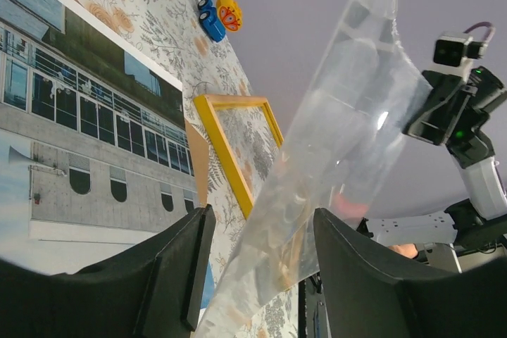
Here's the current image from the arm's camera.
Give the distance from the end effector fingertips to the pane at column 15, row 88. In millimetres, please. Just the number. 181
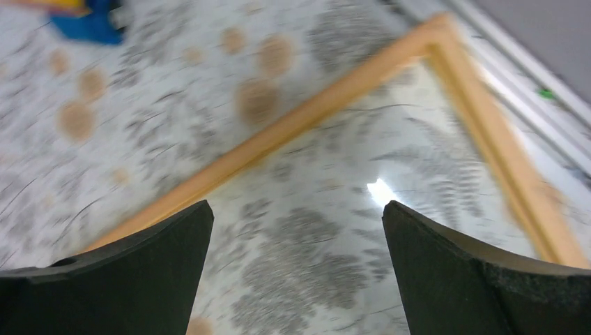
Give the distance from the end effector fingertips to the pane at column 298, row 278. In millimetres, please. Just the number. 153
